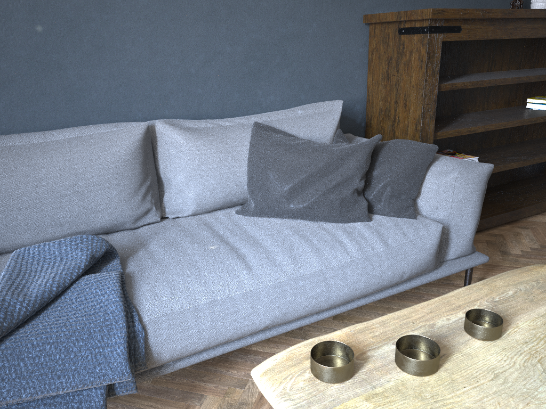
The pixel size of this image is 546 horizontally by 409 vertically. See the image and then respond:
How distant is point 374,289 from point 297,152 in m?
0.56

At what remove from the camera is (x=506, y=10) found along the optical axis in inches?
86.4

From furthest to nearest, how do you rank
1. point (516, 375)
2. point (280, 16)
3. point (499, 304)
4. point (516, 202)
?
point (516, 202), point (280, 16), point (499, 304), point (516, 375)

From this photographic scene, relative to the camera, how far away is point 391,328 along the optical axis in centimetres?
88

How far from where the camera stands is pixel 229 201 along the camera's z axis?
1.88 meters

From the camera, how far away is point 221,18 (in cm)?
205

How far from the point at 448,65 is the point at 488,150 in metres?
0.65

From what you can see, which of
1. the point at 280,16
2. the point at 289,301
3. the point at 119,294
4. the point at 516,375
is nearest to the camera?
the point at 516,375

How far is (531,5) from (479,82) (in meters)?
0.75

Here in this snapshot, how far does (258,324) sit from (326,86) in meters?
1.44

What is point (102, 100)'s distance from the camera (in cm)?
191

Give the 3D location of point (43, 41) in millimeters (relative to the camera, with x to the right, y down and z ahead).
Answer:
(-849, -634, 1754)

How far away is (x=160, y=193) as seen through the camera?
1908mm

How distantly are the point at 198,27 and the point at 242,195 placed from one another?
2.47 ft

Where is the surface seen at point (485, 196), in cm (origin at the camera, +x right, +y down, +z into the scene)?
(135, -10, 301)

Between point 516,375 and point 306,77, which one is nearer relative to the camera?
point 516,375

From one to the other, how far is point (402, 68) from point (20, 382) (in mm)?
1986

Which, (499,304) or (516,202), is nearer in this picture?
(499,304)

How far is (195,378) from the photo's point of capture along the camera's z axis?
1.58 metres

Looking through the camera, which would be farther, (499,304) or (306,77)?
(306,77)

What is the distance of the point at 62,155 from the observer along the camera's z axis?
158cm

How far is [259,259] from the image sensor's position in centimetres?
151

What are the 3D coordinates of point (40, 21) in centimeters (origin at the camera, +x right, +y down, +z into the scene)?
(-85, -70, 173)
